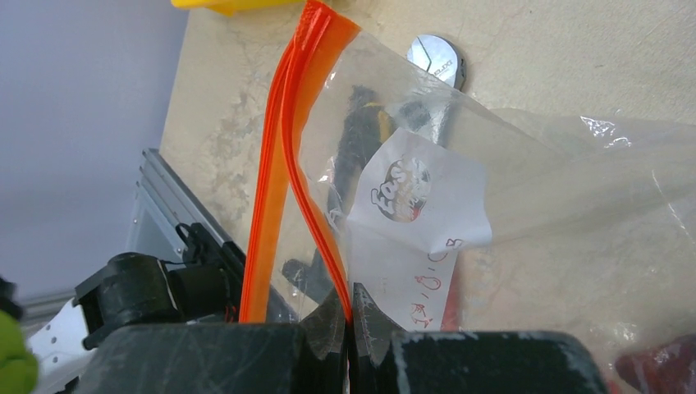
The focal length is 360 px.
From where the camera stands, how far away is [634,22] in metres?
0.199

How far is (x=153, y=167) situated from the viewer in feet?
1.915

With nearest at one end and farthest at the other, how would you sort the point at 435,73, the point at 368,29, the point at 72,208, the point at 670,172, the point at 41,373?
the point at 670,172
the point at 435,73
the point at 368,29
the point at 41,373
the point at 72,208

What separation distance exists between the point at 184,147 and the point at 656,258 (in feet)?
1.797

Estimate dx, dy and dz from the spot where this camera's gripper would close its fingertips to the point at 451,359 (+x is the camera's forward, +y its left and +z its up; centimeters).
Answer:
(-11.4, -1.1, 2.2)

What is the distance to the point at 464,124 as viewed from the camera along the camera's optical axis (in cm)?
26.0

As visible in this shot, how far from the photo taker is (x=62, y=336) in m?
0.338

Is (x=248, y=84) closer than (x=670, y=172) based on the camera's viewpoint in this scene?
No

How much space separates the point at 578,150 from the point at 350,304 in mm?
186

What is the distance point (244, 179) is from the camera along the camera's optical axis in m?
0.434

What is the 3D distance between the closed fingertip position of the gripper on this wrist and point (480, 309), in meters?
0.153

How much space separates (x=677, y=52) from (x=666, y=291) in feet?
0.426

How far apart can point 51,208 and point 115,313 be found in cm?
33.8

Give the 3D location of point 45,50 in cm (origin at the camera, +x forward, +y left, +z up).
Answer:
(44.2, 38.8, 19.0)

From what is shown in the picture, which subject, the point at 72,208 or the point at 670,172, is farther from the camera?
the point at 72,208

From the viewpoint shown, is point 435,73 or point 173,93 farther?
point 173,93

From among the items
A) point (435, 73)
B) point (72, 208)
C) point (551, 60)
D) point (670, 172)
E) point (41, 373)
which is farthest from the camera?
point (72, 208)

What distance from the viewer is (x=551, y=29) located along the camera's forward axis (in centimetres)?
22.4

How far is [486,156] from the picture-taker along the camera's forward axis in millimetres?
254

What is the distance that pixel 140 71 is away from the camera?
1.733ft

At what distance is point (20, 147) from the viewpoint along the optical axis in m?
0.478

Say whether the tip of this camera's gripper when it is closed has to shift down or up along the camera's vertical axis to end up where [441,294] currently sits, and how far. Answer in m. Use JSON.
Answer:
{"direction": "down", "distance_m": 0.034}

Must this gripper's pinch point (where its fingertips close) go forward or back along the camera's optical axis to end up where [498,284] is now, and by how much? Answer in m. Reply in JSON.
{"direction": "forward", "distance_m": 0.104}

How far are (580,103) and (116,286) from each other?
415 millimetres

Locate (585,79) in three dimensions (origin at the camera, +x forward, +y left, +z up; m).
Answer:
(0.214, -0.141, 0.074)

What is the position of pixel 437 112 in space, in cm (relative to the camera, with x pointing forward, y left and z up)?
(26.2, -6.1, 6.6)

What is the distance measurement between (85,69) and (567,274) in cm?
60.9
